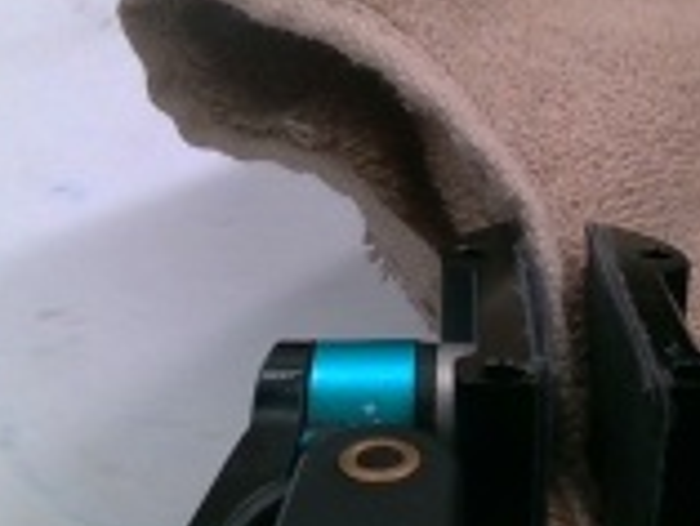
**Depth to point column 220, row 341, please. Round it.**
Maybe 8 inches.

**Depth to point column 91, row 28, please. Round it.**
Maybe 10 inches.

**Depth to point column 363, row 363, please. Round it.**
Maybe 3 inches.

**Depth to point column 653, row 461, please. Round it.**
Maybe 3 inches.

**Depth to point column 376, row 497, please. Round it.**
Maybe 3 inches.

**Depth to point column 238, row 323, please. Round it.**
Maybe 8 inches.

